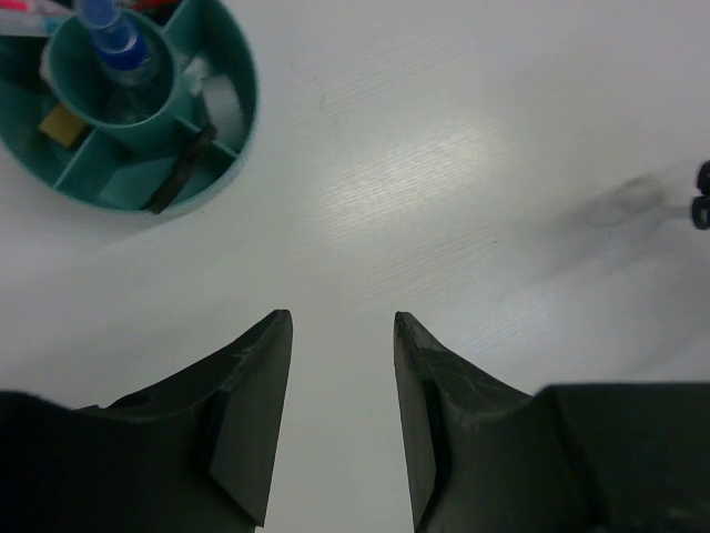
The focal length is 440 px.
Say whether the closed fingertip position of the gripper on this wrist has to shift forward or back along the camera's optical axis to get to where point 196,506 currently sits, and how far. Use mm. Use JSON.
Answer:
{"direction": "back", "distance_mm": 80}

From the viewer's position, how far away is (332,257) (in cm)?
37.6

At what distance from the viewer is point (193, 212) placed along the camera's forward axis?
348 mm

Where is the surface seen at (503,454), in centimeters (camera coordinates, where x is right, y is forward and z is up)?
(1.6, 4.6, -2.0)

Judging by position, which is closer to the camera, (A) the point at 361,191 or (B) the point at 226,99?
(B) the point at 226,99

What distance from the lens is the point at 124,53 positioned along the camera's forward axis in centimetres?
21.1

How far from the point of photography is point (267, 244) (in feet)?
1.19

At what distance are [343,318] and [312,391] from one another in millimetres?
70

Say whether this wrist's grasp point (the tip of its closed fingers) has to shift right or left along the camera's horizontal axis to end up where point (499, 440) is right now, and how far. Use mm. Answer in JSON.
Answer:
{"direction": "right", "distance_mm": 21}

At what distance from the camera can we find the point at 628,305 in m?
0.45

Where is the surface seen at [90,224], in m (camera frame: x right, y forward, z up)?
(-0.206, 0.331, 0.037)

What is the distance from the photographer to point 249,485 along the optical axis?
0.09m

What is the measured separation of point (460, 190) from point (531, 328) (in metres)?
0.15

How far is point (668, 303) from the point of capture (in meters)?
0.46

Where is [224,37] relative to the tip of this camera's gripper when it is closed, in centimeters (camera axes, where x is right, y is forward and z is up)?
(-7.9, 12.5, 16.7)

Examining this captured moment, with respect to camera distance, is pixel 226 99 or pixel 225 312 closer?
pixel 226 99

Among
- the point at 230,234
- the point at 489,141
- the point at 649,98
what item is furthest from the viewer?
the point at 649,98

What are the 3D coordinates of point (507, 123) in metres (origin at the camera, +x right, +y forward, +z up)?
(0.140, 0.403, 0.139)

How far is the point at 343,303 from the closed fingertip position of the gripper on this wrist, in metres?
0.23

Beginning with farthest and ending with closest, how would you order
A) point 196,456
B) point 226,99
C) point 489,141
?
1. point 489,141
2. point 226,99
3. point 196,456

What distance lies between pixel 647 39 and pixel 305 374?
18.44 inches

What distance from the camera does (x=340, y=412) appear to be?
0.39 m

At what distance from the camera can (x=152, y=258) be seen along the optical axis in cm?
34.3

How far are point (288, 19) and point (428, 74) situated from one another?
0.13m

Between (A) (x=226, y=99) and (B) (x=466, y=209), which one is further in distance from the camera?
(B) (x=466, y=209)

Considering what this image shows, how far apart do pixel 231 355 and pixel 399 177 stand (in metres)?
0.31

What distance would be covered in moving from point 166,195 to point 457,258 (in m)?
0.26
